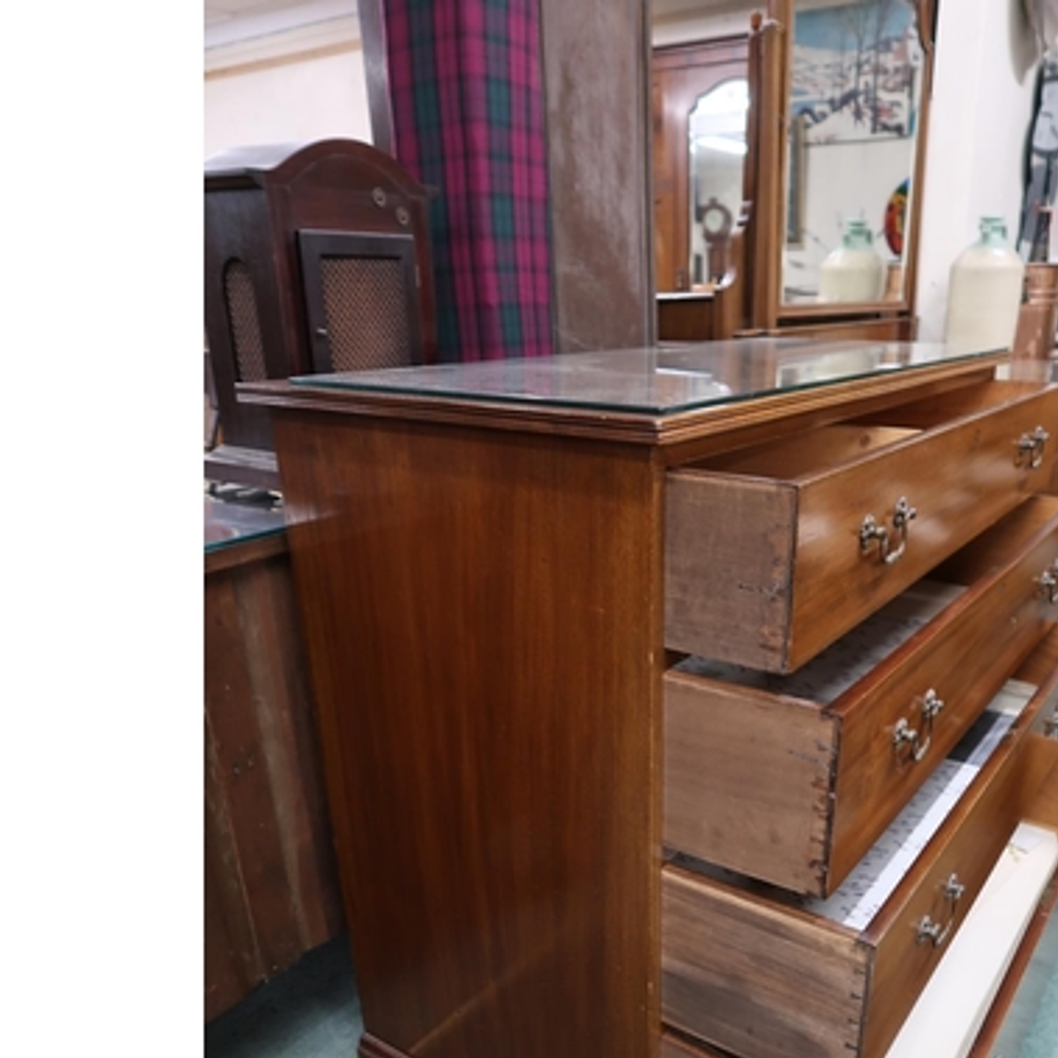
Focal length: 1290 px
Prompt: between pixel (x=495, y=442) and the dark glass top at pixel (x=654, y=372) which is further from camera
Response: the dark glass top at pixel (x=654, y=372)

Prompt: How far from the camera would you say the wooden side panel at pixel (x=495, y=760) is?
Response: about 1.41 m

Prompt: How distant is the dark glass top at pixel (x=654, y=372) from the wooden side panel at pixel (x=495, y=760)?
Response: about 0.47 m

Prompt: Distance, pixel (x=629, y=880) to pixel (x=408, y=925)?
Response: about 0.39 m

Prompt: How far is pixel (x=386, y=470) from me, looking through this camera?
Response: about 1.35 m

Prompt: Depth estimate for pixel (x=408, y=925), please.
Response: about 1.61 m

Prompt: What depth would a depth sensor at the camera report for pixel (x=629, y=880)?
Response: about 1.36 m

